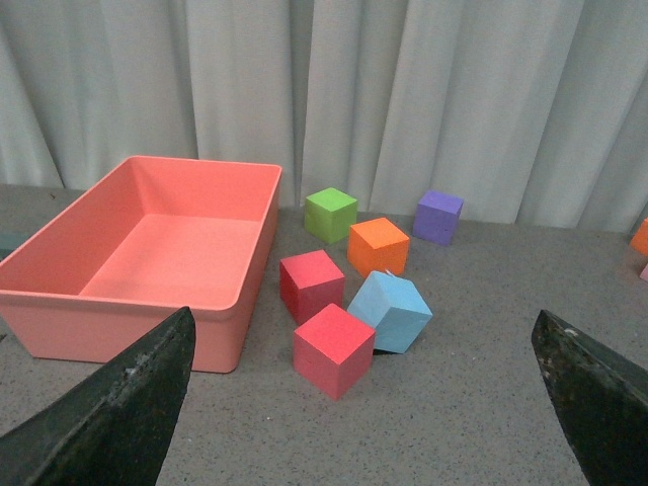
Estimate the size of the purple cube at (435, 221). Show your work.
Real span ≈ 7.7 cm
Opposite edges: (430, 240), (443, 194)
Span in pixels = √((443 - 430)² + (240 - 194)²) = 48 px
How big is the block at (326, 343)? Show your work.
Real span ≈ 8.3 cm
Opposite edges: (302, 325), (364, 373)
Span in pixels = √((364 - 302)² + (373 - 325)²) = 78 px
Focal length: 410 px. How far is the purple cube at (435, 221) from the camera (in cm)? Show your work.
Depth = focal length · real span / span in pixels = 410 · 7.7 / 48 = 65.8 cm
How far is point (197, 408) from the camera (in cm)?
38.7
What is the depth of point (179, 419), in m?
0.376
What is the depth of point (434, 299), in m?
0.541
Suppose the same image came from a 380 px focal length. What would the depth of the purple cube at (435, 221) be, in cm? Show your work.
Depth = focal length · real span / span in pixels = 380 · 7.7 / 48 = 61.0 cm
